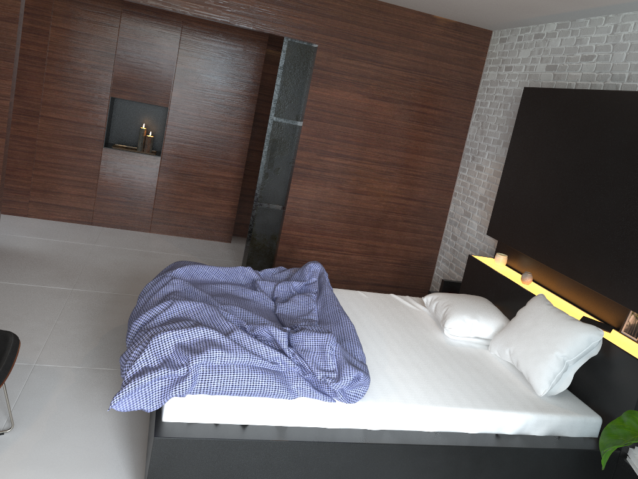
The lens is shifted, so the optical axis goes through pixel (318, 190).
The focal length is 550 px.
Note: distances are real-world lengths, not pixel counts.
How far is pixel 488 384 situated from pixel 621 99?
173 cm

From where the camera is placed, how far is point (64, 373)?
289 centimetres

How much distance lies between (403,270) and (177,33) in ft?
10.3

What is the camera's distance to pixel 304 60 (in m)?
4.56

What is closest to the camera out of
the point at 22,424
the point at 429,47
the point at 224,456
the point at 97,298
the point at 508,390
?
the point at 224,456

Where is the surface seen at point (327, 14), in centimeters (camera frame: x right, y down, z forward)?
(7, -142, 444)

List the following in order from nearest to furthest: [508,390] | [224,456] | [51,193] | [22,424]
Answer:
[224,456]
[22,424]
[508,390]
[51,193]

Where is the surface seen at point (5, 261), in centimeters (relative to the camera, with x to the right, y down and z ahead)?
(-238, 54, 419)

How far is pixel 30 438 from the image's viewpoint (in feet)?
7.77

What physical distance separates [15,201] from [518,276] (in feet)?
15.0

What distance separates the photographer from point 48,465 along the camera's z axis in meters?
2.24

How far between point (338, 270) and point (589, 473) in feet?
8.70

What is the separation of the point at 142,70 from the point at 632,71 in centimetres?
415

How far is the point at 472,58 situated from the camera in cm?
482

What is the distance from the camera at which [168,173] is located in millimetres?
5593

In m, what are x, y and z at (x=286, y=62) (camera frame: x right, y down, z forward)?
(-0.26, -1.05, 4.54)

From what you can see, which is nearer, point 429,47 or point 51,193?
point 429,47

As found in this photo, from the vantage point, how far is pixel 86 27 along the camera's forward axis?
5.15m

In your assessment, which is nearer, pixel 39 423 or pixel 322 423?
pixel 322 423

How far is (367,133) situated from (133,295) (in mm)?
2288

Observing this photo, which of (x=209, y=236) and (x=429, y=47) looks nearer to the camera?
(x=429, y=47)

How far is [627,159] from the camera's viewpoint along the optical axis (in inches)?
117

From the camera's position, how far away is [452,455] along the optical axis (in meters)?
2.37
